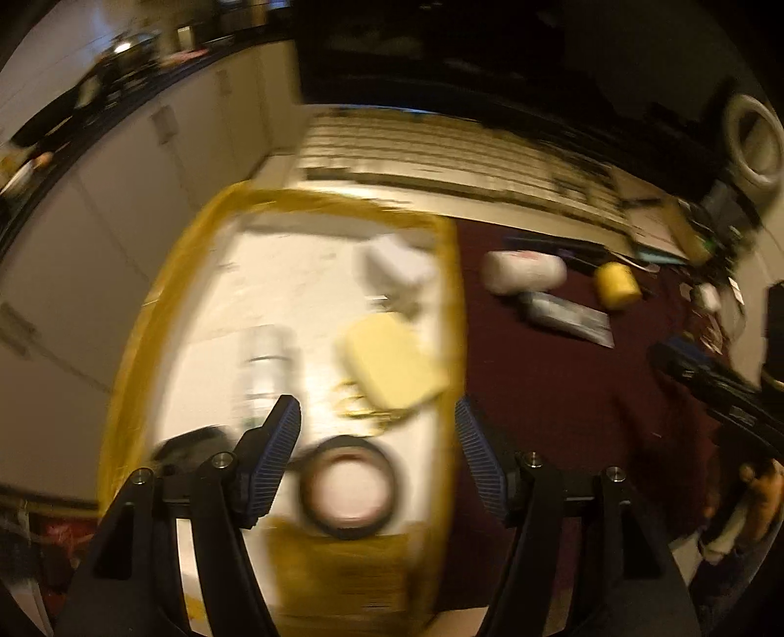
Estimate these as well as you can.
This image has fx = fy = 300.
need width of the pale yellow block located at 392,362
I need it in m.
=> approximately 0.04 metres
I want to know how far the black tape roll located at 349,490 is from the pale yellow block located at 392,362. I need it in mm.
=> approximately 77 millimetres
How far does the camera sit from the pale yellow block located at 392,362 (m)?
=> approximately 0.17 metres
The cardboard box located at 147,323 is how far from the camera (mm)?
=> approximately 151 millimetres
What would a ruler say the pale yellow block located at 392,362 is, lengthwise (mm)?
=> approximately 63 millimetres
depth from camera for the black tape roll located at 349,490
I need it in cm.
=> approximately 15 centimetres
